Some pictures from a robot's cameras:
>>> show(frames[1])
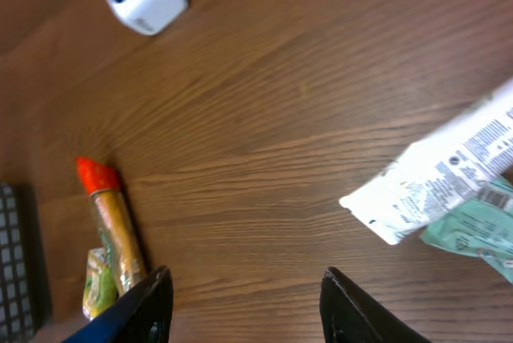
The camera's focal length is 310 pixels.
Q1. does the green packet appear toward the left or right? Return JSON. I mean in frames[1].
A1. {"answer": "right"}

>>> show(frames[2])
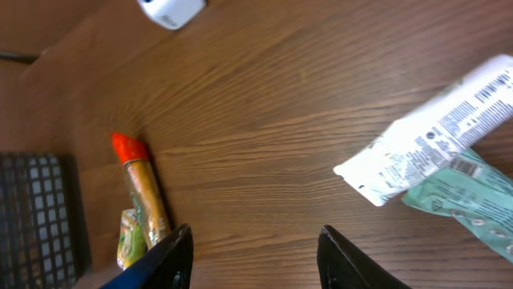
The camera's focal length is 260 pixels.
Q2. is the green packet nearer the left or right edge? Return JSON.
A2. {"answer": "right"}

